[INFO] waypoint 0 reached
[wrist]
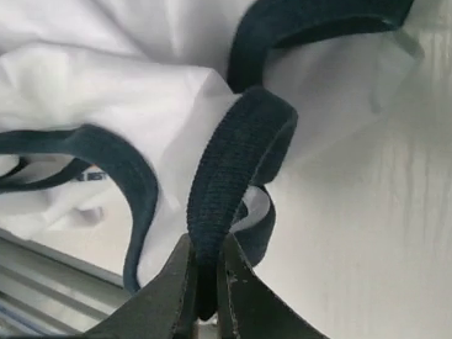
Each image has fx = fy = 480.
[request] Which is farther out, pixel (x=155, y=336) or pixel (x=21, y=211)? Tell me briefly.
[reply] Pixel (x=21, y=211) is further.
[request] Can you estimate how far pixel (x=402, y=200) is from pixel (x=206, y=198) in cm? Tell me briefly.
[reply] Straight line: 12.3 cm.
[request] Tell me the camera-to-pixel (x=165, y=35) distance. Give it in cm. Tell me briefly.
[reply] Pixel (x=165, y=35) sits about 18.7 cm away.
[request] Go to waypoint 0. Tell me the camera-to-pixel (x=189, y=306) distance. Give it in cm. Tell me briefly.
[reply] I'd estimate 9.0 cm.
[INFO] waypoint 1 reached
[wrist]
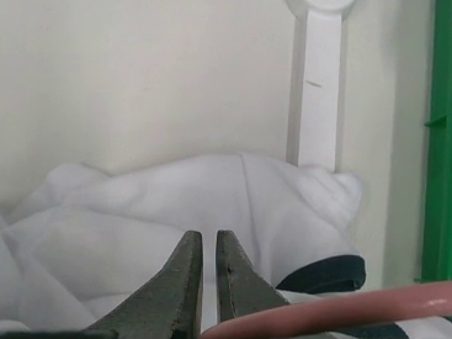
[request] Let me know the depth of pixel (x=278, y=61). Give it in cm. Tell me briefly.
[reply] 40.0 cm.
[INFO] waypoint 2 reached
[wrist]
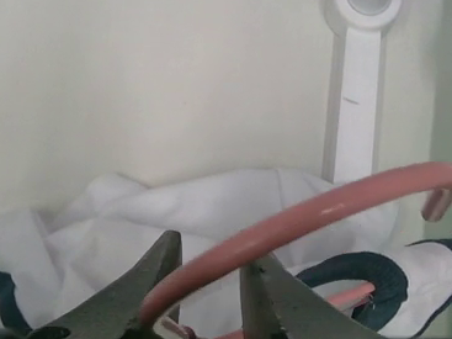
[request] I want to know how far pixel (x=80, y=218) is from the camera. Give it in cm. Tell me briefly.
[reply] Roughly 36.6 cm from the viewpoint.
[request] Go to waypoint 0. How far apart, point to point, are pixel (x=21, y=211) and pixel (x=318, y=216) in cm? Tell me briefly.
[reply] About 17.9 cm, straight-line.
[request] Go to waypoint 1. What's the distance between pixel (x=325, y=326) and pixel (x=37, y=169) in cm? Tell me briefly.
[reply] I get 33.4 cm.
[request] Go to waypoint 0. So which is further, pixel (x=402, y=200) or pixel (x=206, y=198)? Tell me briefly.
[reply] My answer is pixel (x=402, y=200).
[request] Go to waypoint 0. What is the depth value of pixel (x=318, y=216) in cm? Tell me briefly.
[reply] I'd say 24.2 cm.
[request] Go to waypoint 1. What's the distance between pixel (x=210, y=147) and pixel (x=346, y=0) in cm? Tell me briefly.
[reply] It comes to 16.0 cm.
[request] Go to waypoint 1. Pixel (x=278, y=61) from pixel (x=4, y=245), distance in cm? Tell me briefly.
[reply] 24.9 cm
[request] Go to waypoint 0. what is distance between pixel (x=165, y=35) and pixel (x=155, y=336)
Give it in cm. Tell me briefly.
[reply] Best guess: 13.8 cm.
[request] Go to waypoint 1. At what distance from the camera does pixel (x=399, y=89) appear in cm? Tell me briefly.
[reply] About 40.6 cm from the camera.
